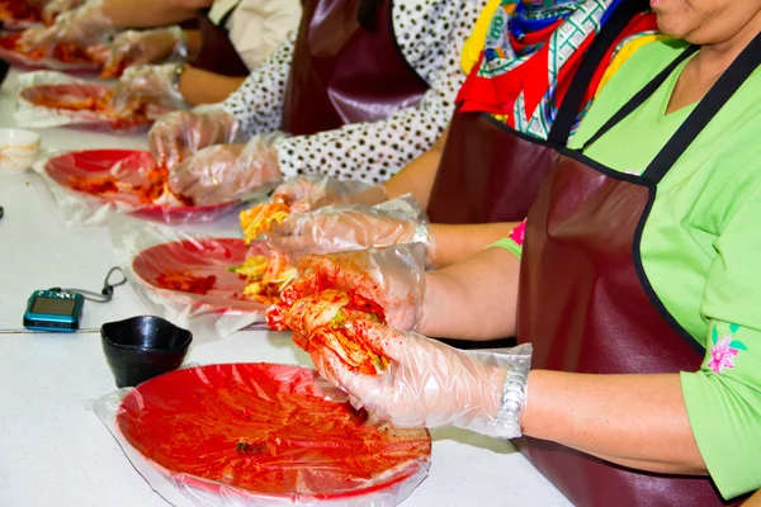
For real, which is bigger: the black bowl or the red plastic tray seen at [273, 435]?

the red plastic tray

I'd like the distance from the camera to the black bowl. A rough figure will do.

1.7m

